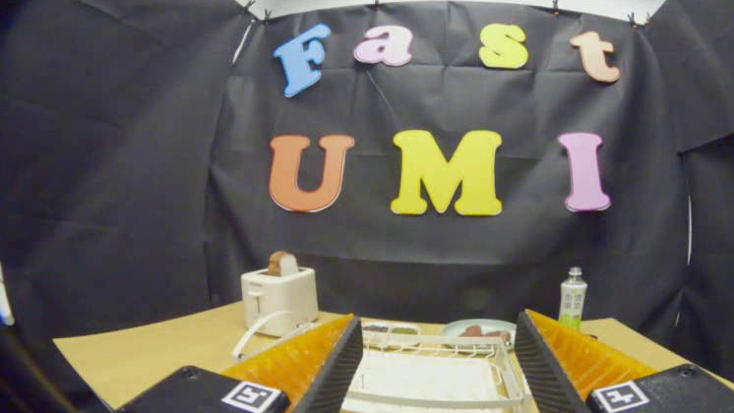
If you measured straight from the white dish rack at (434, 383) to the white toaster at (279, 298) with a ruler, what would you get in millimeters? -> 390 mm
The small bottle at (572, 298) is how far from the surface at (492, 132) in millimeters? -> 664 mm
How much distance separates the camera from the small bottle at (572, 298) in millimeters? -> 563 mm
